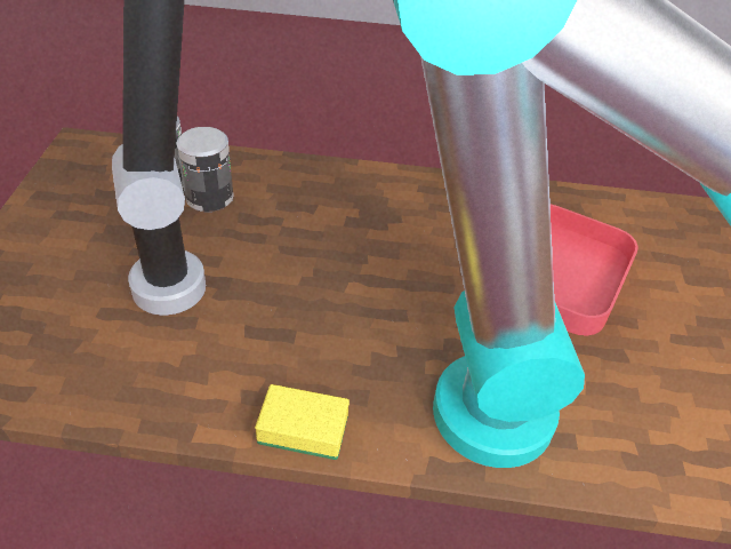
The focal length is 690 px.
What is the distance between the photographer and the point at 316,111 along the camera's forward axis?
9.135 feet

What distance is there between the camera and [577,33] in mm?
425

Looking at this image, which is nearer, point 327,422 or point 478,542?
point 327,422

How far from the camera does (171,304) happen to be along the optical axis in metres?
0.887

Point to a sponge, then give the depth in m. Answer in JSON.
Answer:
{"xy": [303, 421], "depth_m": 0.761}

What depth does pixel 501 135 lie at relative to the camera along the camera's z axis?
48.8cm

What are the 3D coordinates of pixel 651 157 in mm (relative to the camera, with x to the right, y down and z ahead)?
(1094, -448, 2681)

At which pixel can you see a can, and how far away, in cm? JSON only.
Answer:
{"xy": [206, 168], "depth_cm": 99.2}

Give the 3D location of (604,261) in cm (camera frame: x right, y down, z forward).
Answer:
(34.9, -1.9, 102.1)

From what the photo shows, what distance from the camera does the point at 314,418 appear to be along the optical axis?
76.5cm

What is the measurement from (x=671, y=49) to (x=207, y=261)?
2.274 ft

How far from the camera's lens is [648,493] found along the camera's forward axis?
76.4 centimetres

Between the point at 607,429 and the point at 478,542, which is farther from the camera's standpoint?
the point at 478,542

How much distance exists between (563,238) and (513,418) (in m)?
0.414

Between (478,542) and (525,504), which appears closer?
(525,504)

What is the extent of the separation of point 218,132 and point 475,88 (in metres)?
0.630

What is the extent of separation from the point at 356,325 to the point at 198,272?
22.2 cm

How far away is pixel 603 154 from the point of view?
2675 millimetres

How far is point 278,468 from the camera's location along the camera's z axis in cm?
76.0
